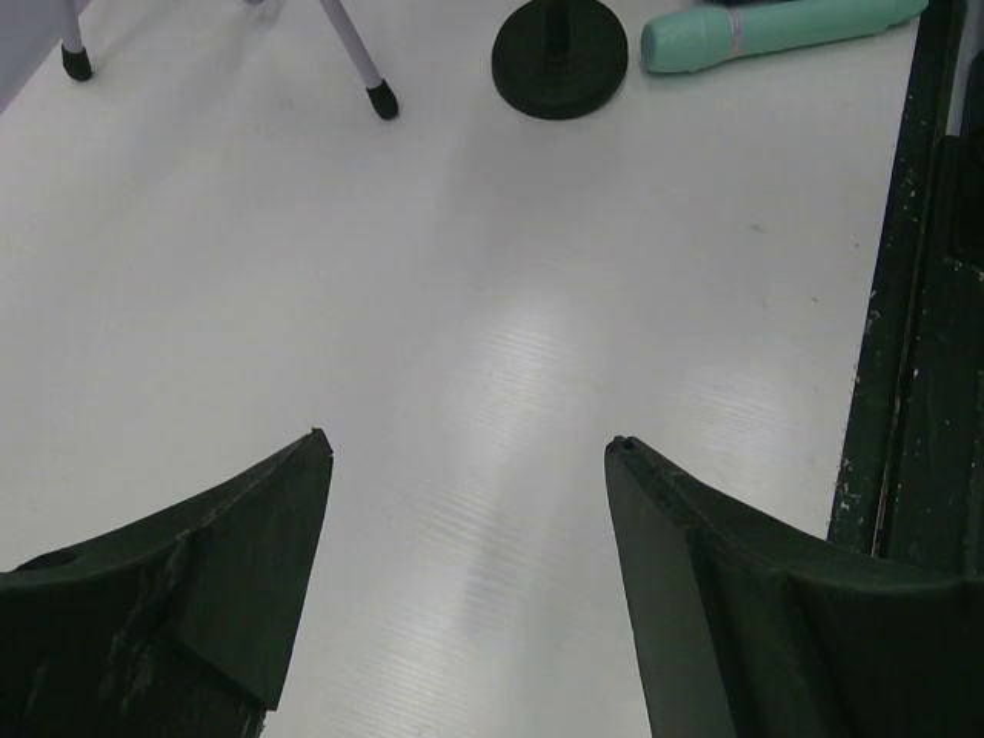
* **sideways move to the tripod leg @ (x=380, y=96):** Left 3.3 in
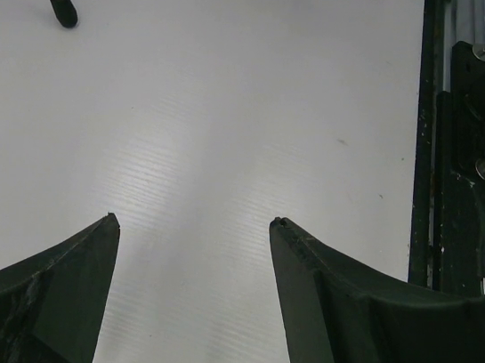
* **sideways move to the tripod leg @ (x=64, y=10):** Left 5.2 in
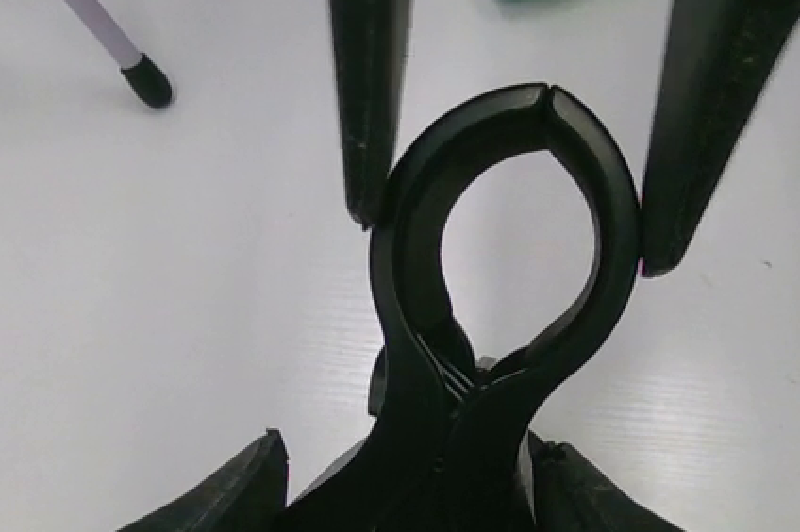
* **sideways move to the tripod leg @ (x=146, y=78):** Left 6.4 in
